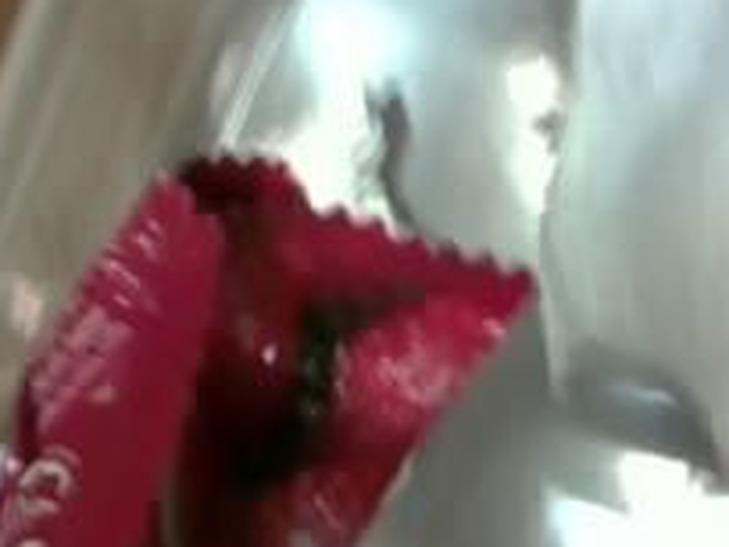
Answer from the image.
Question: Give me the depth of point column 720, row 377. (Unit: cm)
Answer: I'd say 27.3 centimeters.

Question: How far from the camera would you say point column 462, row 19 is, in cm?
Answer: I'd estimate 31.2 centimeters.

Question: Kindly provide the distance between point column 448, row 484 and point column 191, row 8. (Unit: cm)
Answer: Around 14.7 centimeters, point to point.

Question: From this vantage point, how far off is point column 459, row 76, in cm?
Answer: Roughly 31.2 centimeters.

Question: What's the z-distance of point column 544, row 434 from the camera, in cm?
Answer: Looks like 30.8 centimeters.

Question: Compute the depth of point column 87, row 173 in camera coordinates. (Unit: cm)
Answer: 33.8 centimeters or so.

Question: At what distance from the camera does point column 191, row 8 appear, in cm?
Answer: Looks like 32.7 centimeters.

